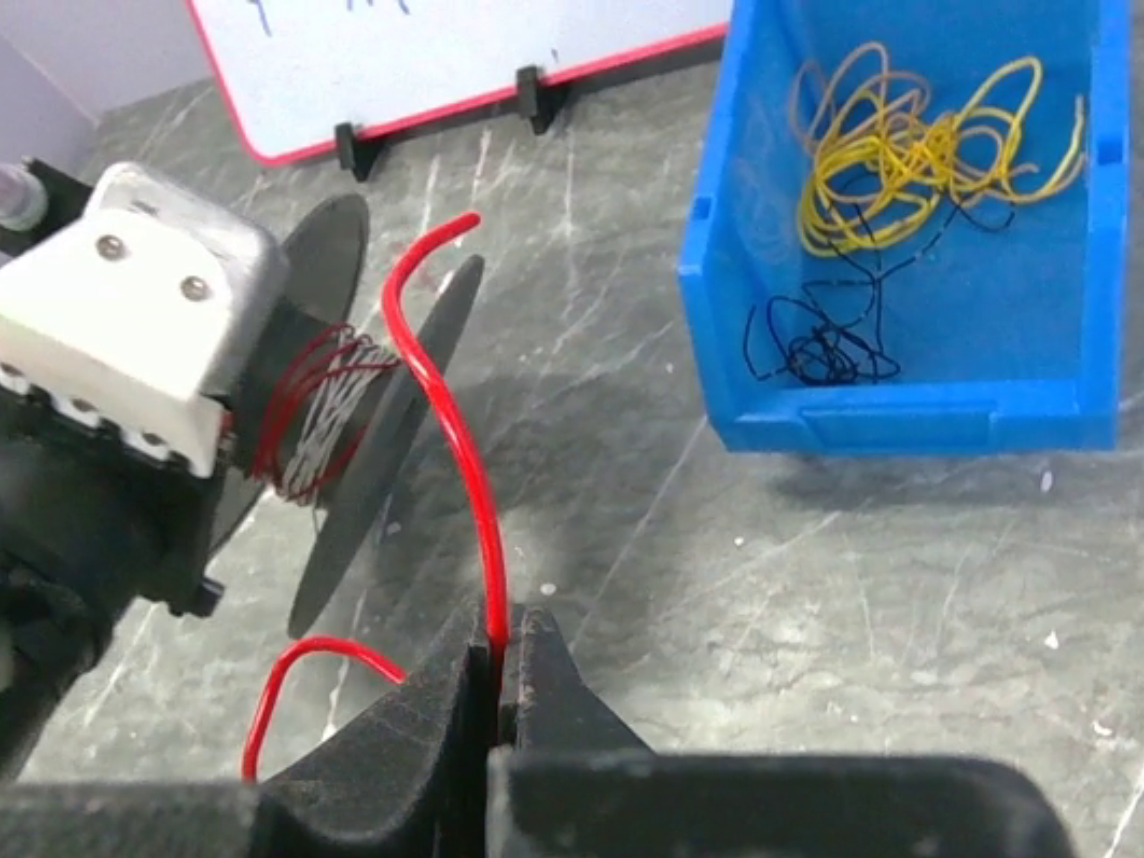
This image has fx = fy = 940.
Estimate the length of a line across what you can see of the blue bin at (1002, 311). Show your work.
True span ≈ 15.1 cm
Edges: (686, 227), (1123, 227)
Apparent span = 1123 - 686 = 437 px
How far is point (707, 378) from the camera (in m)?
0.39
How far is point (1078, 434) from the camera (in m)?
0.34
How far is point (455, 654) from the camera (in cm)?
11.9
